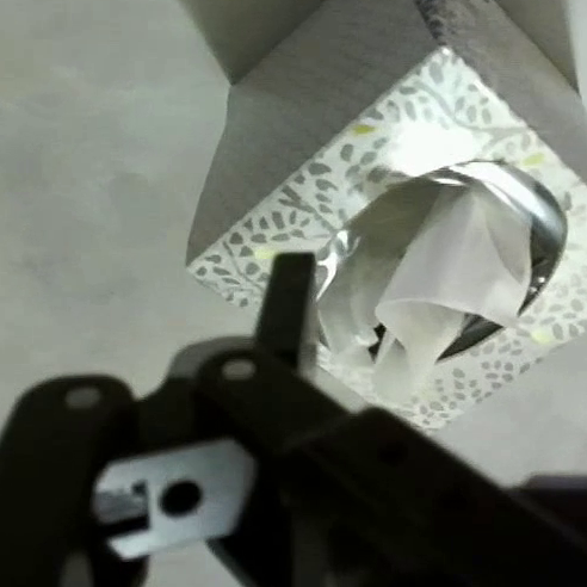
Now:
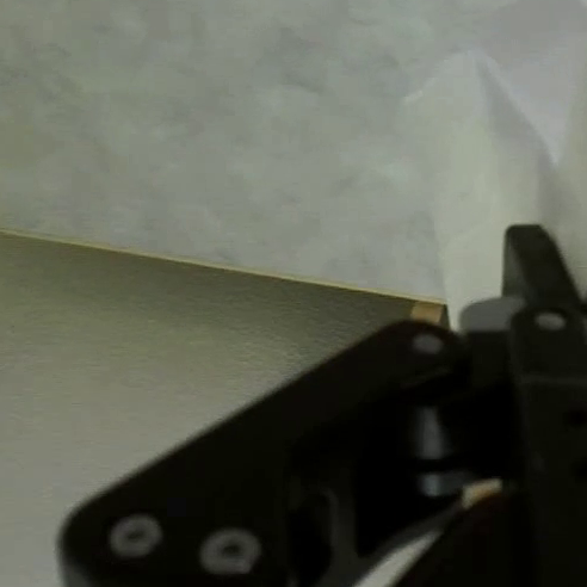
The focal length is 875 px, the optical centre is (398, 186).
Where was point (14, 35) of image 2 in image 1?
out of view
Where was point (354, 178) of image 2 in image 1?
out of view
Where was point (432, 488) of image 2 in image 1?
on the gripper
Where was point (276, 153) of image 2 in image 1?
out of view
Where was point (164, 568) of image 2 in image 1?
on the gripper
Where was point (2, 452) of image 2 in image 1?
out of view
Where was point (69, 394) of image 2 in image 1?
out of view
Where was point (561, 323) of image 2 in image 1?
on the gripper
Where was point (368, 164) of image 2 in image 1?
out of view
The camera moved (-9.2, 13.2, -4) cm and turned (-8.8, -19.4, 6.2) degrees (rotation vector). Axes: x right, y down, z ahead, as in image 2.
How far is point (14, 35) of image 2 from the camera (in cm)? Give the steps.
Match in image 1: out of view, so can't triangulate
Estimated depth ≈ 64.3 cm
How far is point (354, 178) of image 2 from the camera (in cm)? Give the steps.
Match in image 1: out of view, so can't triangulate
Estimated depth ≈ 66.7 cm
